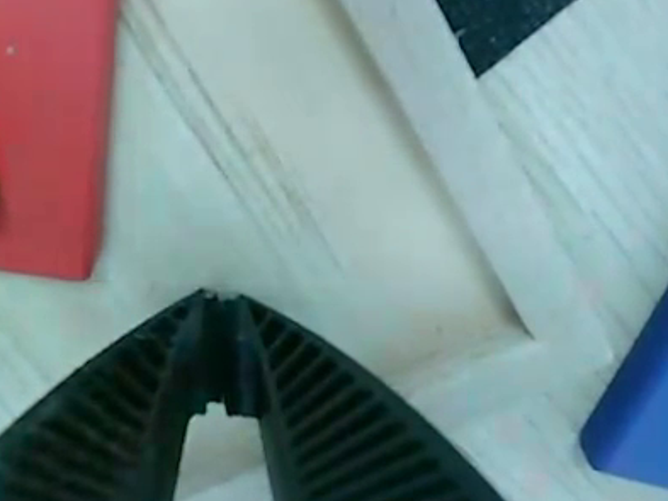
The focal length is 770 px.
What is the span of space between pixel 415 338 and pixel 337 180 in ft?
0.101

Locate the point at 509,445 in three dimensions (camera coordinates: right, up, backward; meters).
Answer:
(0.030, -0.034, -0.139)

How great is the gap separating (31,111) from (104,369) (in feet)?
0.118

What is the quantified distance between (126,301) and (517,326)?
6.2 centimetres

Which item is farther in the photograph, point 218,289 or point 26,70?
point 218,289

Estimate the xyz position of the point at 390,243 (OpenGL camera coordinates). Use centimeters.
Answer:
(0.8, 0.1, -11.8)

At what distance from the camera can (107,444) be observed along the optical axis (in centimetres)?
9.3

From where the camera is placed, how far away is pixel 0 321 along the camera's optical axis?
11.9cm

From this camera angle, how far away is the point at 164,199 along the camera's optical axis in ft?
0.366

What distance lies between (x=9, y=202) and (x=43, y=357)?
30 millimetres

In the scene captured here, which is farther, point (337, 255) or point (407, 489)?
point (337, 255)

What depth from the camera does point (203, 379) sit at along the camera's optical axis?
0.384 feet

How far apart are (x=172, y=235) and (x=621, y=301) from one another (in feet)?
0.231

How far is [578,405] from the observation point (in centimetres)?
13.5

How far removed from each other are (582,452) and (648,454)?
0.013 meters

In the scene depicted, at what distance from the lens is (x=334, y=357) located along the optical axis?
108mm

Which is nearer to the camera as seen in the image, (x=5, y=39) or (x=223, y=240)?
(x=5, y=39)

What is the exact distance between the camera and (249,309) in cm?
11.5

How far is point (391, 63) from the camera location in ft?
0.332

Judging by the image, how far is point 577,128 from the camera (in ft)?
0.364

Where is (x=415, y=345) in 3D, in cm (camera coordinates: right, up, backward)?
(1.3, -1.5, -12.7)
